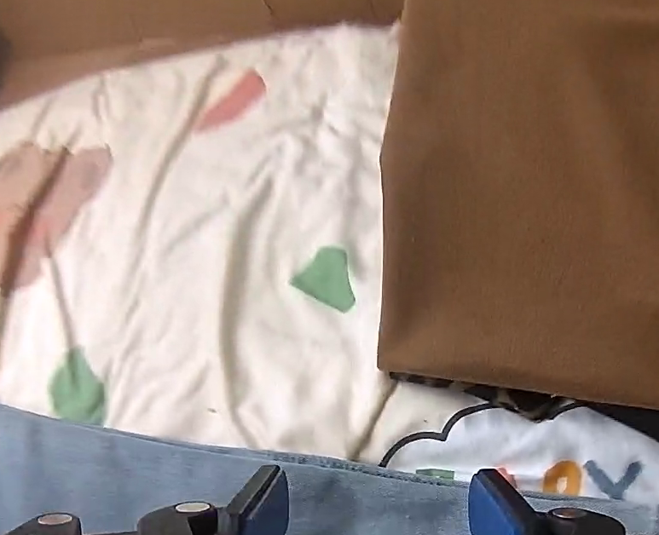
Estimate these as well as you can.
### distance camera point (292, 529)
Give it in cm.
32.7 cm

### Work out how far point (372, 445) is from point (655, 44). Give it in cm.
28.4 cm

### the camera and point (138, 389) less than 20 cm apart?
no

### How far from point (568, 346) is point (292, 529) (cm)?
17.6 cm

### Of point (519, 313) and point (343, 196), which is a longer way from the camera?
point (343, 196)

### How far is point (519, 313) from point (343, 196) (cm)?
19.4 cm

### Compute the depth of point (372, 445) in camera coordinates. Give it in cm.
35.0 cm

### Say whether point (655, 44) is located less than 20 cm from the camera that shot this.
no

